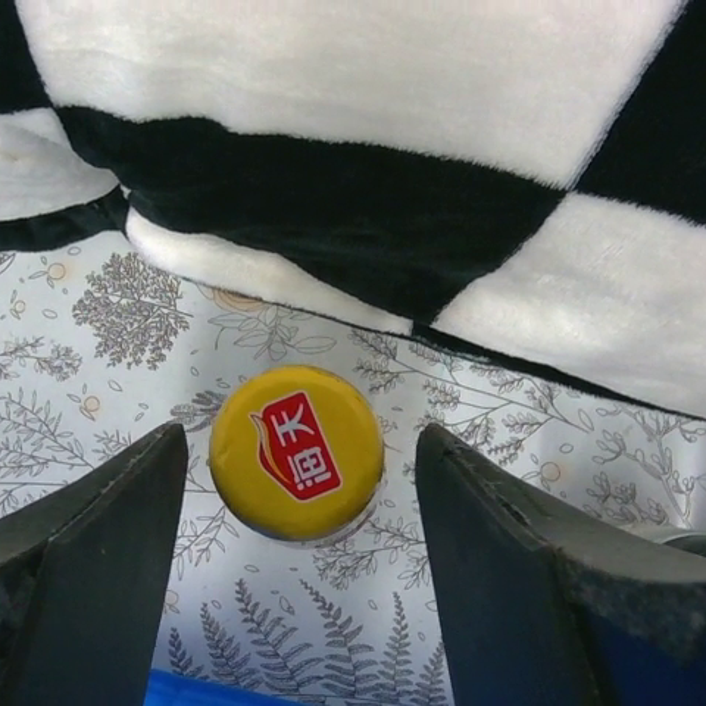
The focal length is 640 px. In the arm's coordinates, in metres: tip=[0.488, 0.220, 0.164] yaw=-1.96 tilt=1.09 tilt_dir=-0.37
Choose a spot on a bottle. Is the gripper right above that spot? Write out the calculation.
Bottle: at (297, 433)
Spot straight below the gripper: (298, 438)
Error right in the picture ≈ 0.002 m
Error up in the picture ≈ -0.001 m
Picture right, in the arm's axes = (cos(yaw), sin(yaw)) = (cos(-1.96), sin(-1.96)) = (-0.379, -0.925)
Picture up, in the arm's axes = (-sin(yaw), cos(yaw)) = (0.925, -0.379)
Move = error right · picture right + error up · picture up = 0.002 · (-0.379, -0.925) + (-0.001) · (0.925, -0.379) = (-0.002, -0.001) m
Target = tip + move = (0.488, 0.220) + (-0.002, -0.001) = (0.486, 0.219) m
Distance to move = √((-0.002)² + (-0.001)²) = 0.002 m
Lined up (within 0.02 m)? 0.002 < 0.02, so yes
